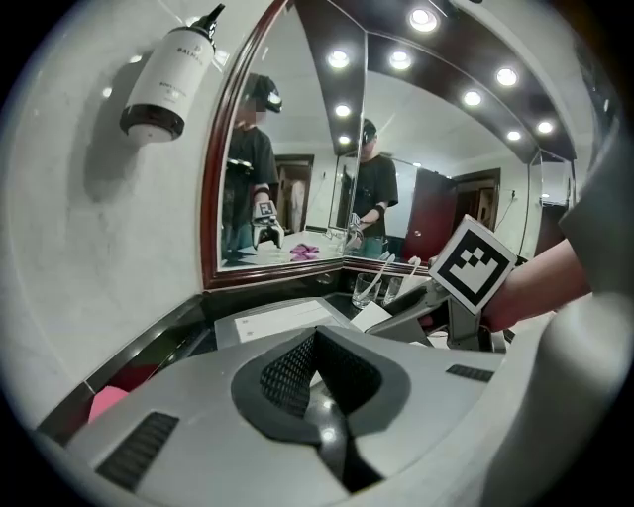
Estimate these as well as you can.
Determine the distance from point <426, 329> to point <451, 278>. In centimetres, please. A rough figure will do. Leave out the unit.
7
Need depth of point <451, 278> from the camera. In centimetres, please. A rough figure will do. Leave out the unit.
11
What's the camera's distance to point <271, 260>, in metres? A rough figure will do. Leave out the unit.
0.33
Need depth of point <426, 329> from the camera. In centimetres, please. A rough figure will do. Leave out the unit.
13
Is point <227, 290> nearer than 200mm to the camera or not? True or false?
False.
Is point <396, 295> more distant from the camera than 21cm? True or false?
True.
